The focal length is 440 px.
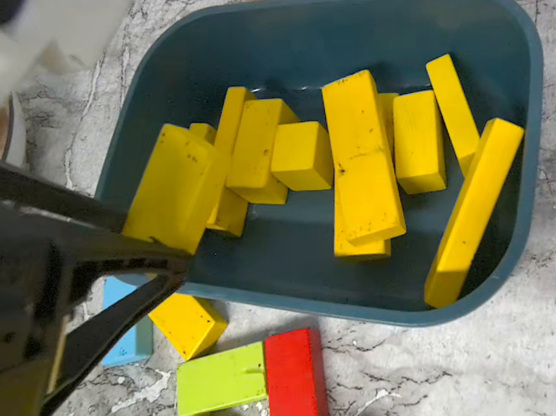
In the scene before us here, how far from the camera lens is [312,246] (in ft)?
0.931

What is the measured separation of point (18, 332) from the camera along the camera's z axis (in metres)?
0.123

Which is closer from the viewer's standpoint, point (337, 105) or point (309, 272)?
point (337, 105)

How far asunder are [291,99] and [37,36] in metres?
0.229

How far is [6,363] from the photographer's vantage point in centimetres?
12.1

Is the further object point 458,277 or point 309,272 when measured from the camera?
point 309,272

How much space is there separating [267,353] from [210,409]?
0.047m

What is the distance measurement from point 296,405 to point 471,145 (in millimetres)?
164

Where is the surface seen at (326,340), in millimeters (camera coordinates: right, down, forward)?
(29, 74, 261)

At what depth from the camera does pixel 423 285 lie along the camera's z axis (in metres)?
0.238

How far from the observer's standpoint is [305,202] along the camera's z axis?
0.297m

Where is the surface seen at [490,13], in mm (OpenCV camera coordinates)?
(106, -92, 208)

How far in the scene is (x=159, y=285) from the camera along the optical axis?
19.4cm

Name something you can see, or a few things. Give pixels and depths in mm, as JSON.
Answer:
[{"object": "flat yellow block", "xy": [172, 188], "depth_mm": 199}, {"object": "dark teal bin", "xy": [332, 17], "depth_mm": 265}]

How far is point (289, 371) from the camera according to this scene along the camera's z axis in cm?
25.1

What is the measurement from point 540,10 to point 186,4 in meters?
0.301

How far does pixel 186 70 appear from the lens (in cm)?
32.5

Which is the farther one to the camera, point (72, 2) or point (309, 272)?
point (309, 272)
